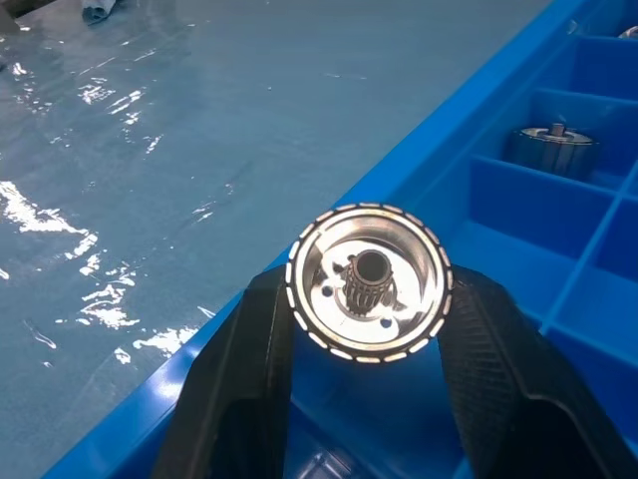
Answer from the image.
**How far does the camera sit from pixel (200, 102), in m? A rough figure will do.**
The camera is 0.35 metres from pixel (200, 102).

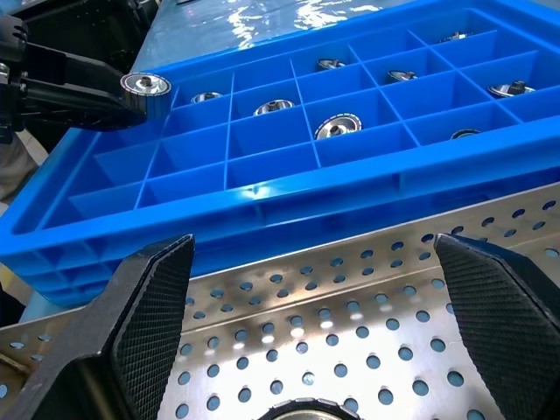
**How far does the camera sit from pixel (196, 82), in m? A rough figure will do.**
The camera is 0.31 metres from pixel (196, 82).

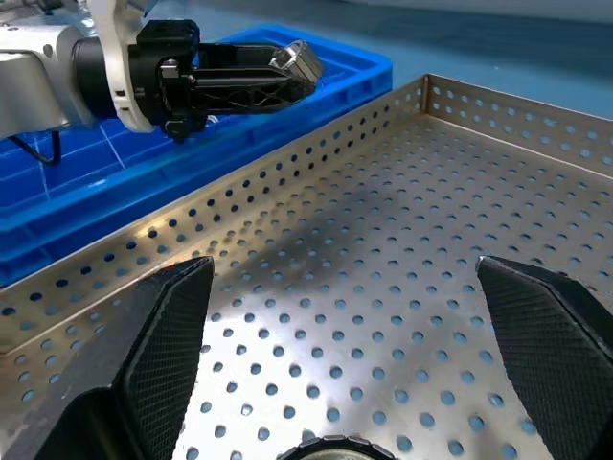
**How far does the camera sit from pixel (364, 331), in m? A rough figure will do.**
The camera is 0.20 metres from pixel (364, 331).

